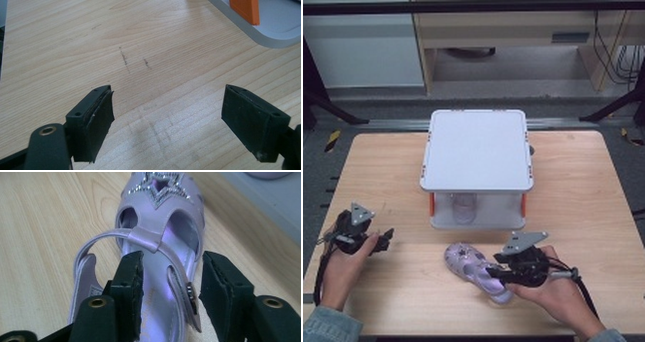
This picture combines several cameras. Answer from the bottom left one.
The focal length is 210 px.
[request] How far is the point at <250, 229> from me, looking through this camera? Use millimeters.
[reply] approximately 180 mm
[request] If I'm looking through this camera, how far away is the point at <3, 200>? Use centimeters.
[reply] approximately 22.3 cm
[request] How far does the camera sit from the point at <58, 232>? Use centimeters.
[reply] approximately 19.7 cm
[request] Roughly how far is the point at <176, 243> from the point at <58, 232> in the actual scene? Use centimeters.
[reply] approximately 11.2 cm
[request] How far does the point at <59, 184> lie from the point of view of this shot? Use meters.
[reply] approximately 0.227 m
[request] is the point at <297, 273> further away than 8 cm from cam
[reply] yes
